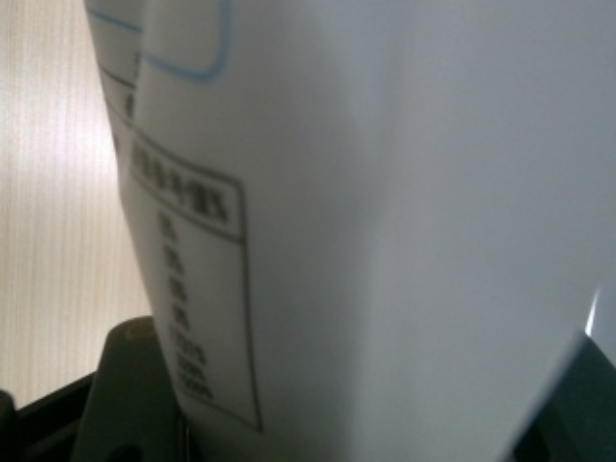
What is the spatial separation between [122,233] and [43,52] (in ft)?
0.436

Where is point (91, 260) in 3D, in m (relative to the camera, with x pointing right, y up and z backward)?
(-0.131, -0.018, -0.245)

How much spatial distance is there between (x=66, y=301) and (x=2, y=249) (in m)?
0.064

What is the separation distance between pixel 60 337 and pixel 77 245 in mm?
52

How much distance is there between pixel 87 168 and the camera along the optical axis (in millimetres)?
226

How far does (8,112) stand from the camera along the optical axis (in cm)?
16.2

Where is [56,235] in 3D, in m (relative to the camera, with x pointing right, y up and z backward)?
(-0.129, -0.002, -0.207)

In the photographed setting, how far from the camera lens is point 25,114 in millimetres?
172

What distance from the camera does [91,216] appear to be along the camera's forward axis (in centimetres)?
23.8

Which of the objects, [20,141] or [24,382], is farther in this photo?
[24,382]

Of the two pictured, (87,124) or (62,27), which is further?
(87,124)

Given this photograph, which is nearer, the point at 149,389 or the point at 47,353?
the point at 149,389

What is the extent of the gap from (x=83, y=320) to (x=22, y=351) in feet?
0.175

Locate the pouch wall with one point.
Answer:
[414,214]

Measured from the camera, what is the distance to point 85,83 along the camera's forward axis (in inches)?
8.39

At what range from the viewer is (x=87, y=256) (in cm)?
24.0

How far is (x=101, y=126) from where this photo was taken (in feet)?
0.766

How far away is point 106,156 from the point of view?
0.245 meters
